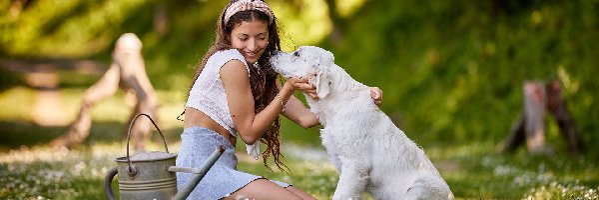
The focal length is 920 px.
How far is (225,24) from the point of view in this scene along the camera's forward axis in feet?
19.8

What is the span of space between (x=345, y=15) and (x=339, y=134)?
17300 millimetres

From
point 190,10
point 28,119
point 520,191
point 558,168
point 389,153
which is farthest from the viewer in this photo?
point 190,10

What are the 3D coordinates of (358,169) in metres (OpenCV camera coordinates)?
(0.36, 0.42, 5.55)

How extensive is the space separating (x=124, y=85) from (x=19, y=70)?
55.8 feet

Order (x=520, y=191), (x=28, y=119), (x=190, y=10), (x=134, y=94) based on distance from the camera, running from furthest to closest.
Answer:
(x=190, y=10)
(x=28, y=119)
(x=134, y=94)
(x=520, y=191)

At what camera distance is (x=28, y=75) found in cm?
2811

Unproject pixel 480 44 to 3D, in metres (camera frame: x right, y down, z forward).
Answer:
(3.18, -0.97, 16.17)

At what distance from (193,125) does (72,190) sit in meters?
2.46

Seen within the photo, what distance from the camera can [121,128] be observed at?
19.0 meters

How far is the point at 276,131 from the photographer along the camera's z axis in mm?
6539

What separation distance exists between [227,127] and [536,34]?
10.2 metres

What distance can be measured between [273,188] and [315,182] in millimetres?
3291

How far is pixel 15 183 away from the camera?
27.1 ft

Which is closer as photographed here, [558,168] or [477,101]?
[558,168]

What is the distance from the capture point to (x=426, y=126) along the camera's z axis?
1656cm

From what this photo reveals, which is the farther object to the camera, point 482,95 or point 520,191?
point 482,95

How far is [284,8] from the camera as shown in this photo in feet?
80.3

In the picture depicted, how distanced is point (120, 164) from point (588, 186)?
4.78 metres

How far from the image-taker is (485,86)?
15.7 metres

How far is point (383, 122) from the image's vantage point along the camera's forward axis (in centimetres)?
566

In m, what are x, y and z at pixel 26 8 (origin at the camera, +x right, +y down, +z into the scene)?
(-9.80, -3.28, 33.09)

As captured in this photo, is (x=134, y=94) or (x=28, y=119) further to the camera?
(x=28, y=119)
